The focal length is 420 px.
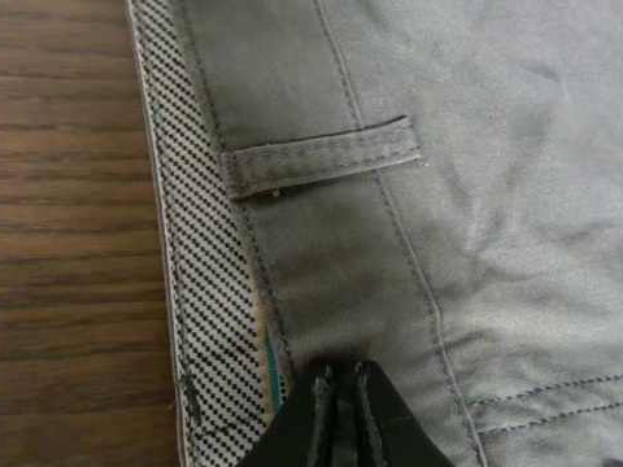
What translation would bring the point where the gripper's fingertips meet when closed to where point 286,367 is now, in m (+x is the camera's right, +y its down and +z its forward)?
(-0.012, -0.004, 0.000)

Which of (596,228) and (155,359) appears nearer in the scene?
(155,359)

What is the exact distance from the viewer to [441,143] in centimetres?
11.6

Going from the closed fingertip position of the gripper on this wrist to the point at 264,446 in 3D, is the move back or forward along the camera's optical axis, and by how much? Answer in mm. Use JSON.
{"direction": "back", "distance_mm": 36}

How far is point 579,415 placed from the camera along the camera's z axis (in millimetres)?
111

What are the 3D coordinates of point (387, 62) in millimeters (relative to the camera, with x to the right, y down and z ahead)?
(21, -47, 116)

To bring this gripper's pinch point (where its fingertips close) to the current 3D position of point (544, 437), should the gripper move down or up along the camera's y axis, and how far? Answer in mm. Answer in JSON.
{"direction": "down", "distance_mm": 21}

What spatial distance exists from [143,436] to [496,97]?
0.417 feet

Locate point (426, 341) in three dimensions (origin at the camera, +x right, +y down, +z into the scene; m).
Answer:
(0.029, 0.027, 0.103)

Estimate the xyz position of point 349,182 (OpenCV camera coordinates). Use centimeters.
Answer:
(1.0, -1.3, 10.9)

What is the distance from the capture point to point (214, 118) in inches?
4.04

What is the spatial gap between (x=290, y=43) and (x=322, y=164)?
33 mm

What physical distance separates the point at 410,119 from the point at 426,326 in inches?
2.20

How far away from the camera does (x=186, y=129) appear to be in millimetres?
101

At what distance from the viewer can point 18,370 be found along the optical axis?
0.088 meters

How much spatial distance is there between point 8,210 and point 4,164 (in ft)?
0.033

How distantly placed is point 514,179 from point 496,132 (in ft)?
0.049

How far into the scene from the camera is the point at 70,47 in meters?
0.100

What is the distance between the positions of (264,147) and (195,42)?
30 millimetres

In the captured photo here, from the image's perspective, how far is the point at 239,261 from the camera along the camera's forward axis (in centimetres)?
9.9

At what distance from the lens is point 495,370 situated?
0.353 ft

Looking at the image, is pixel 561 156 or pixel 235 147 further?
pixel 561 156

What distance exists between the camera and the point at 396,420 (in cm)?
6.4

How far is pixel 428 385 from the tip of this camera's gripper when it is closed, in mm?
24
